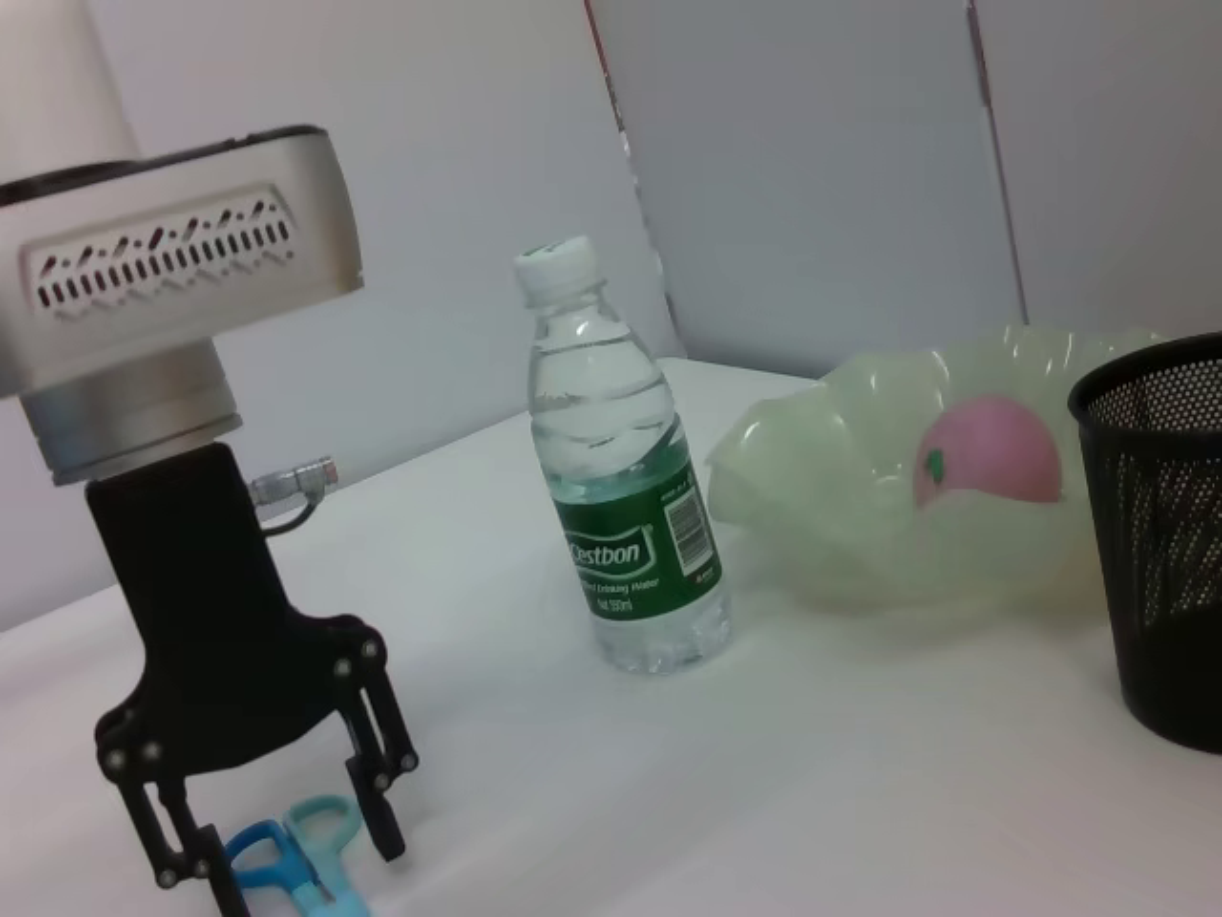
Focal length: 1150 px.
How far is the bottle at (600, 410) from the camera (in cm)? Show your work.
True size ≈ 17.8 cm
Endpoints: (548, 247), (682, 668)
Apparent size = sqrt((682 - 548)^2 + (668 - 247)^2) = 442 px
Depth = focal length * true size / apparent size = 1150 * 17.8 / 442 = 46.3 cm
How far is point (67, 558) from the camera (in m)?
0.815
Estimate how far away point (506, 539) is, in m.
0.675
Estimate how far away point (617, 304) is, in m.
0.963
